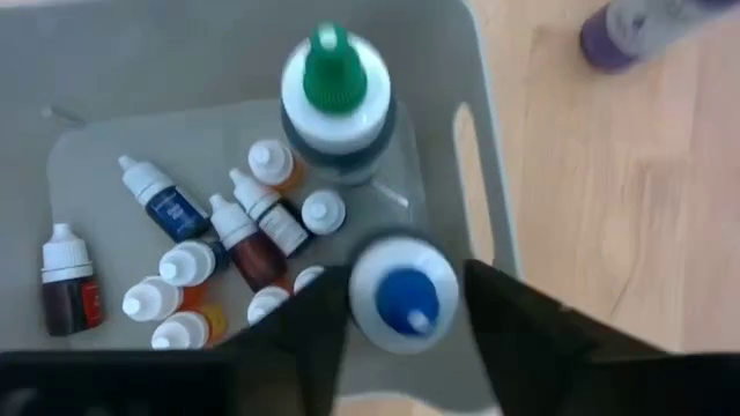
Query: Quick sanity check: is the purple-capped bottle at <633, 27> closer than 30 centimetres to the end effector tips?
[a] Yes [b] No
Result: a
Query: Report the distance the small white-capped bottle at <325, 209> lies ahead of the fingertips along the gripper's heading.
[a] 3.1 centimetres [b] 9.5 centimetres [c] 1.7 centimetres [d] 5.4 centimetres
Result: d
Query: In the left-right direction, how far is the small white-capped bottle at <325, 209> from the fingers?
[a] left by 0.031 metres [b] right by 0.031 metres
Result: a
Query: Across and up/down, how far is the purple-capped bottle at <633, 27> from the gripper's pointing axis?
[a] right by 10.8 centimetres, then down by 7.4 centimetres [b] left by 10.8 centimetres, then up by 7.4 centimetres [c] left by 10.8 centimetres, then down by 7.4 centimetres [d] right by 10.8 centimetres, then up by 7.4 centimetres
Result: d
